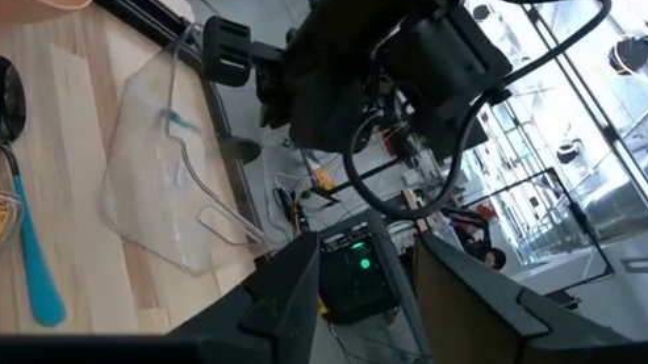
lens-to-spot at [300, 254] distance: 9.0 cm.
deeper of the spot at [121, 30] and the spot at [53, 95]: The spot at [121, 30].
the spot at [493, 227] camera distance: 375.4 cm.
